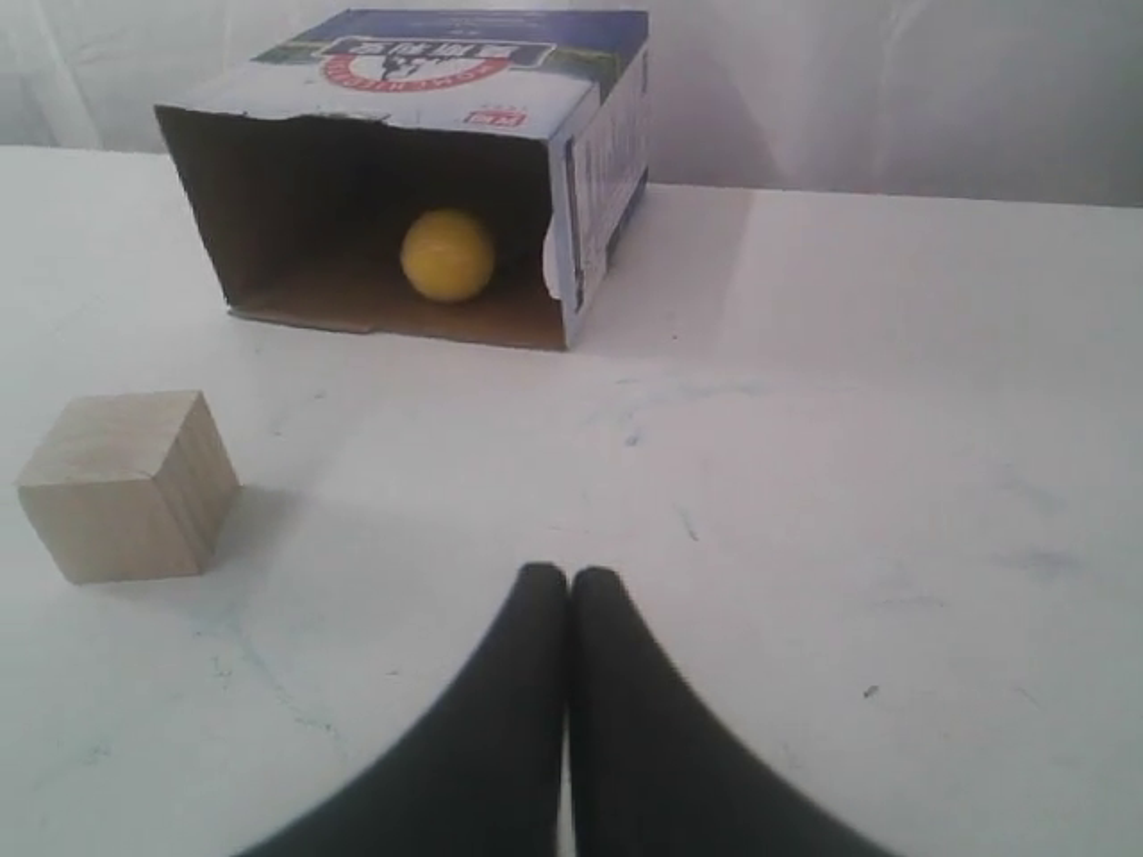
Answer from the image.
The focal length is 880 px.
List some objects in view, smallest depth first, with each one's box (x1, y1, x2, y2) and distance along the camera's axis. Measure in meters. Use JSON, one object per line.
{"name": "wooden block", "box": [18, 391, 239, 584], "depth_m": 0.372}
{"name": "yellow ball", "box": [402, 209, 495, 304], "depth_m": 0.562}
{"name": "cardboard box", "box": [157, 11, 648, 348], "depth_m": 0.639}

